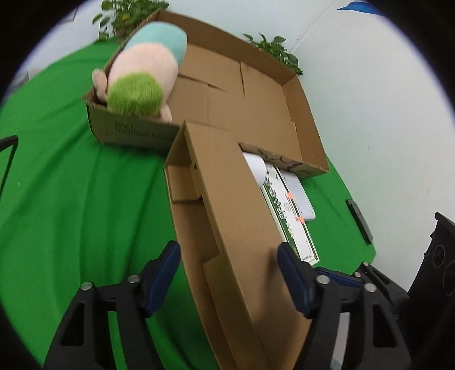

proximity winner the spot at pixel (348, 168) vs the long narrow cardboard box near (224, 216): the long narrow cardboard box near (224, 216)
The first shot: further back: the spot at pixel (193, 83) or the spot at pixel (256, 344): the spot at pixel (193, 83)
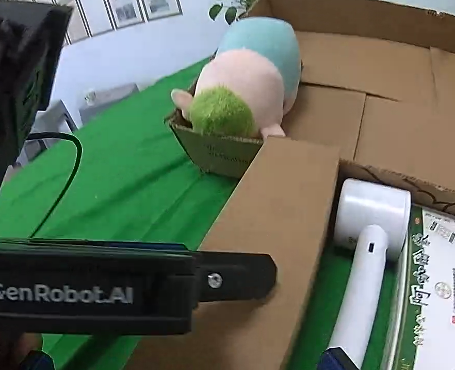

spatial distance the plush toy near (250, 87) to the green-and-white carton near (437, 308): 0.26m
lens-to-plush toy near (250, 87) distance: 0.32m
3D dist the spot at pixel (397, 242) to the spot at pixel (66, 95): 2.68m
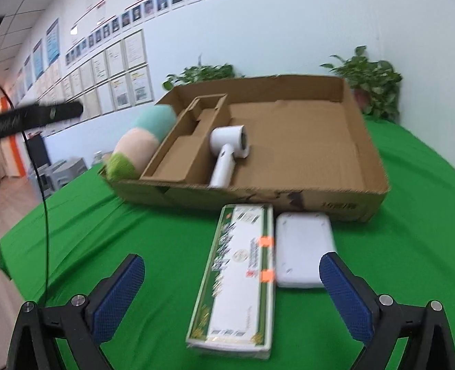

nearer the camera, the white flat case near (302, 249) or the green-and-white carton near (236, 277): the green-and-white carton
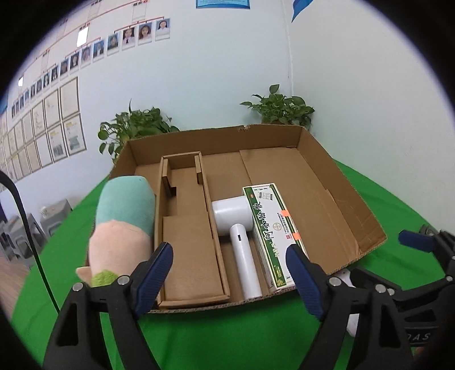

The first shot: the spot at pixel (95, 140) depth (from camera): 0.17m
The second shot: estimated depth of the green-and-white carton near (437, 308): 0.18m
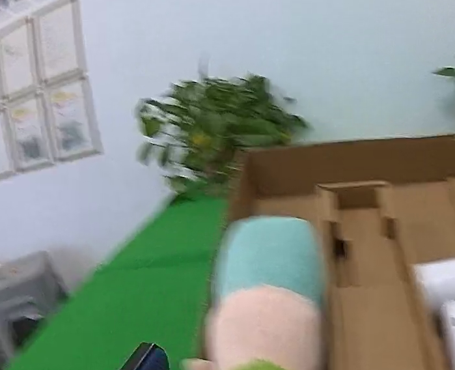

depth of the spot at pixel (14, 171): 1.70m
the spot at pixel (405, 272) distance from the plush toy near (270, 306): 0.14m
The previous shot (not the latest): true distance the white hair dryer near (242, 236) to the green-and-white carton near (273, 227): 0.05m
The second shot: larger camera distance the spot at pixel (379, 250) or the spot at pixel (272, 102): the spot at pixel (272, 102)
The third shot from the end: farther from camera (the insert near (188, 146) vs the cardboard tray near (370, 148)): the insert
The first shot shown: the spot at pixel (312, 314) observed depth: 0.06m
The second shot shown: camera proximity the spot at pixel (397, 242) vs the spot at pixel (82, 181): the spot at pixel (397, 242)
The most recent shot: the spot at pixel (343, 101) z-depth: 1.25m
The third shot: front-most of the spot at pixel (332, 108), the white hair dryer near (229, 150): the white hair dryer near (229, 150)
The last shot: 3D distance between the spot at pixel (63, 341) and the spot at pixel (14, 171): 1.45m
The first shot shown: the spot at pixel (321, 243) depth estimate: 0.31m
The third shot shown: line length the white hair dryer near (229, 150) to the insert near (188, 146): 0.08m
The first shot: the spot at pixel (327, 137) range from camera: 0.75m
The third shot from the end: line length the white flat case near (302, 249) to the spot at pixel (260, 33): 1.31m
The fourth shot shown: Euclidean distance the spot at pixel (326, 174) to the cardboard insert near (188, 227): 0.32m
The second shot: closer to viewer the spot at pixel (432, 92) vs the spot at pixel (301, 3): the spot at pixel (432, 92)
